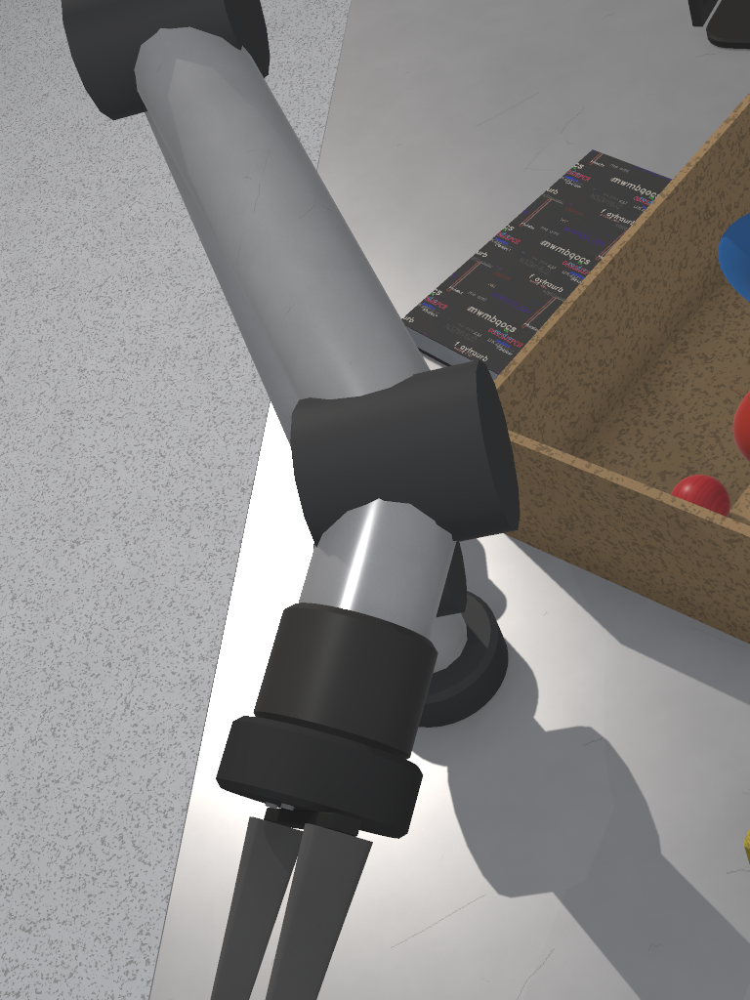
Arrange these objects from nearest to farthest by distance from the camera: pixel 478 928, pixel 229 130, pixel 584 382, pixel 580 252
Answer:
pixel 229 130
pixel 478 928
pixel 584 382
pixel 580 252

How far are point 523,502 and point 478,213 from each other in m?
0.390

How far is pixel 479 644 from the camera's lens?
103.5cm

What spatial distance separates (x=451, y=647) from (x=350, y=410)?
1.331 feet

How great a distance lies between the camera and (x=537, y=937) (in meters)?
0.929

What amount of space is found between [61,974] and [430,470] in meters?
1.377

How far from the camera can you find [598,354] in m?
1.133

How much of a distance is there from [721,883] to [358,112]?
0.878 metres

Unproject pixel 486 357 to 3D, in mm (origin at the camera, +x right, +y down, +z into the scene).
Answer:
(85, -108, 1217)

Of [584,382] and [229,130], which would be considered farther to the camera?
[584,382]

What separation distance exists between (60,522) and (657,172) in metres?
1.243

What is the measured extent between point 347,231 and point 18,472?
1811 millimetres

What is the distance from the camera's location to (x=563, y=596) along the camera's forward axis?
42.64 inches

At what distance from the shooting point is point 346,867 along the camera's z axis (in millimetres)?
565

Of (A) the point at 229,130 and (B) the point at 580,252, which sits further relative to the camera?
(B) the point at 580,252

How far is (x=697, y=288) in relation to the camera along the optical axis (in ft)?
3.947

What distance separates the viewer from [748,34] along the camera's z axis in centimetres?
140.6

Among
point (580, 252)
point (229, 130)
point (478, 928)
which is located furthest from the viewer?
point (580, 252)

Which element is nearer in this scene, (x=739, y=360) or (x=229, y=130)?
(x=229, y=130)

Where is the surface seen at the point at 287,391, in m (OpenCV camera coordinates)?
(-0.048, -0.060, 0.878)

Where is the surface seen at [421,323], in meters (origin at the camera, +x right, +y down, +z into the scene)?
(0.037, -0.139, 1.266)

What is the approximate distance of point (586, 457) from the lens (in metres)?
1.154

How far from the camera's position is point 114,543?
226.2 centimetres
